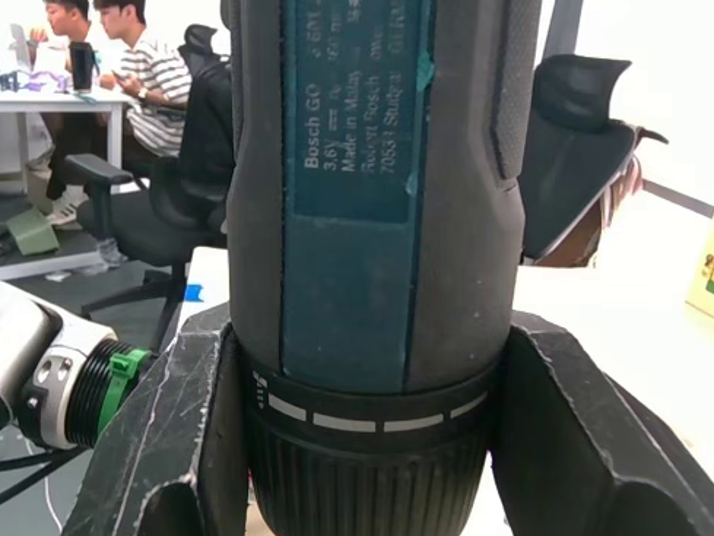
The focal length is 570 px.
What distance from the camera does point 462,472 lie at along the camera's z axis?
0.263 ft

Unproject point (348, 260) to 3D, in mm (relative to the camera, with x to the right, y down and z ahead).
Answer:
(-1, -1, 64)

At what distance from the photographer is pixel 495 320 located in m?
0.072

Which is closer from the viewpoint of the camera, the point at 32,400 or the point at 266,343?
the point at 266,343

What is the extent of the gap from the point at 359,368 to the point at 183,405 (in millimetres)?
20

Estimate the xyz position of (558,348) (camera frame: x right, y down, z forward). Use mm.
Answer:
(25, 10, 74)

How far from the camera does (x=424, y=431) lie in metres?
0.072

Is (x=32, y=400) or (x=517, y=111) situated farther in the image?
(x=32, y=400)

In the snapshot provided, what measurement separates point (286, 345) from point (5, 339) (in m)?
0.282

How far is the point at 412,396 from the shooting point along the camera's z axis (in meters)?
0.070

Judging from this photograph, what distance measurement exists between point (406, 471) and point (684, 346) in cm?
64.9

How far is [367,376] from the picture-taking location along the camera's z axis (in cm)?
6.9

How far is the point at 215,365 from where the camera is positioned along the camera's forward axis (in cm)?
6.9

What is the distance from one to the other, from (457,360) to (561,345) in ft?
0.047

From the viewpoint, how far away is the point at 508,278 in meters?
0.071

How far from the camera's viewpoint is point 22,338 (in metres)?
0.294

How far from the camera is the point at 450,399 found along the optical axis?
7.2cm

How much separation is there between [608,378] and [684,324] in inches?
27.73

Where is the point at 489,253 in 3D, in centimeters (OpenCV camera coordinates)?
(1.5, -0.2, 6.7)
